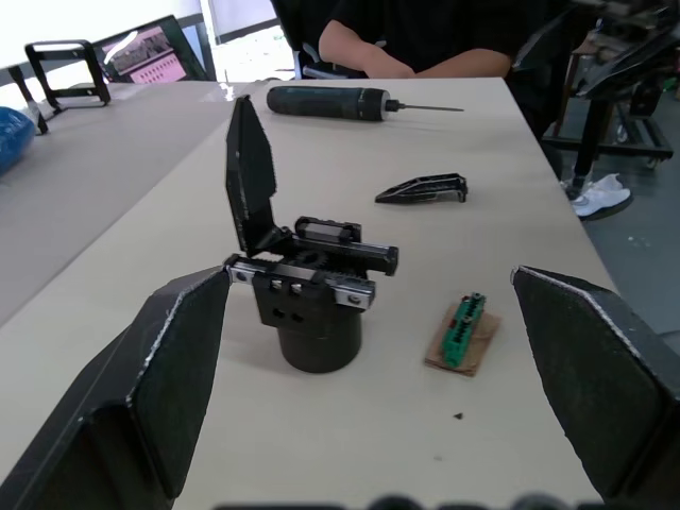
Input: From the camera, how far is point [310, 234]? Round it.
Output: About 22 centimeters.
Input: Compare the depth of point [529, 172] and point [491, 369]. Which is farther?
Output: Point [529, 172].
Input: I need the actual distance from point [310, 234] to point [491, 369], not the on-screen one. Round it.
Output: About 12 centimeters.
Input: Tell me the distance between point [126, 102] and point [406, 371]. Round it.
Output: About 68 centimeters.
Input: How far is point [51, 305] from point [342, 31]? Round it.
Output: About 100 centimeters.
